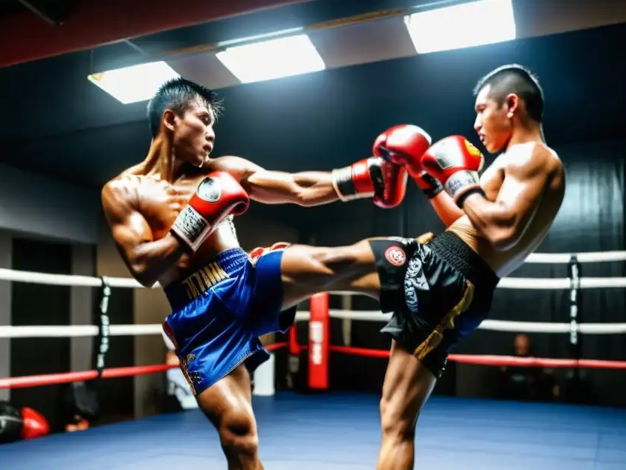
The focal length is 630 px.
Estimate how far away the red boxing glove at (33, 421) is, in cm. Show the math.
Edge pixels: (27, 406), (27, 439)
True span ≈ 25.3 cm
Span in the image = 439 − 406 = 33 px
Depth = focal length × true span ÷ span in the image = 630 × 25.3 ÷ 33 = 483.0 cm
